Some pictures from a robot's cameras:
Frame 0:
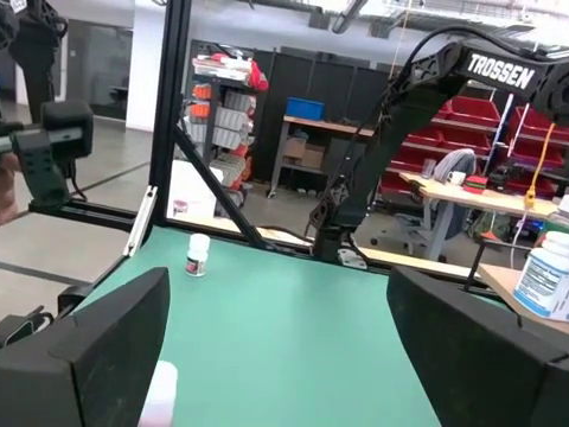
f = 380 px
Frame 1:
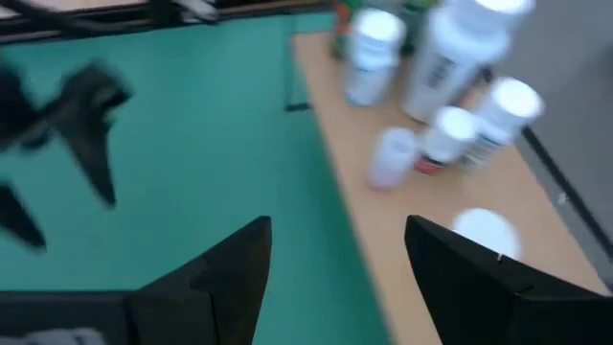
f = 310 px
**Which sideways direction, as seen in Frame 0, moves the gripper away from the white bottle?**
Left

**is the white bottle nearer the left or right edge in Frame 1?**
Right

